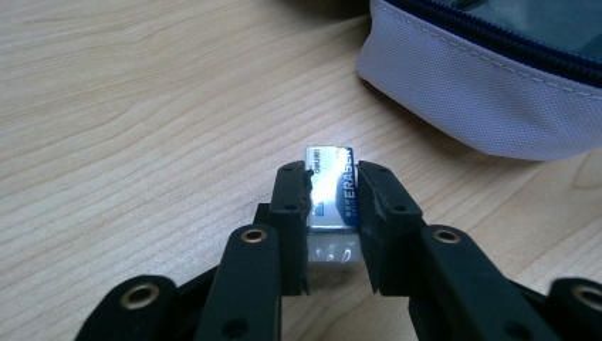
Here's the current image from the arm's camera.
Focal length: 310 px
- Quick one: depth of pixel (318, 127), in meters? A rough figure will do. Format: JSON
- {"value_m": 0.13}
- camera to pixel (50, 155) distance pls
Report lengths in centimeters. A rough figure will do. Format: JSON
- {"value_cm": 13}
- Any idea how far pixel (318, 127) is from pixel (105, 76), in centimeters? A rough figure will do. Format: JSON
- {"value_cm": 11}
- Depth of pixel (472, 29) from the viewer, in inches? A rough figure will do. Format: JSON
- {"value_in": 4}
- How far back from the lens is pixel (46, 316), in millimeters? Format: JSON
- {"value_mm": 95}
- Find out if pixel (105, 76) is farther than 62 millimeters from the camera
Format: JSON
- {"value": true}
